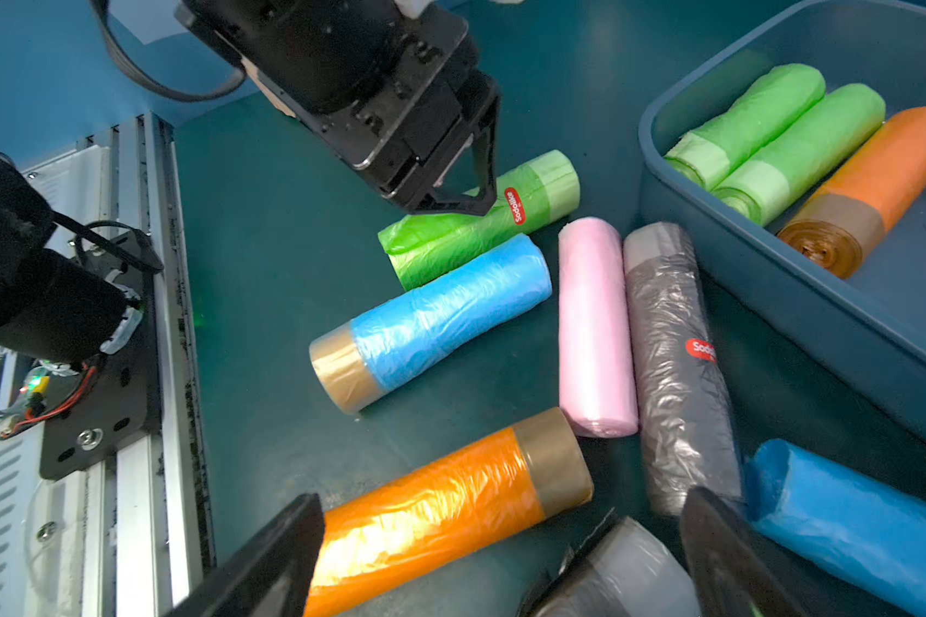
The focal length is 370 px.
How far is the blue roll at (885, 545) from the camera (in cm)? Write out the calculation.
Real span ~ 4.1 cm
Opposite edges: (864, 589), (910, 496)
Span in the image = sqrt((910 - 864)**2 + (589 - 496)**2) = 104 px
Depth = focal length * real span / span in the image = 370 * 4.1 / 104 = 14.6 cm
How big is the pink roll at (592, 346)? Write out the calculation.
Real span ~ 13.3 cm
Opposite edges: (580, 219), (601, 436)
Span in the image = sqrt((601 - 580)**2 + (436 - 219)**2) = 218 px
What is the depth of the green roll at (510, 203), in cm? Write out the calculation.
Real span ~ 14.7 cm
Opposite edges: (391, 261), (575, 172)
Span in the image = sqrt((575 - 391)**2 + (261 - 172)**2) = 204 px
Depth = focal length * real span / span in the image = 370 * 14.7 / 204 = 26.7 cm
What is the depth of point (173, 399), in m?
0.27
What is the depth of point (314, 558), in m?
0.09
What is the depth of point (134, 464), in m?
0.24
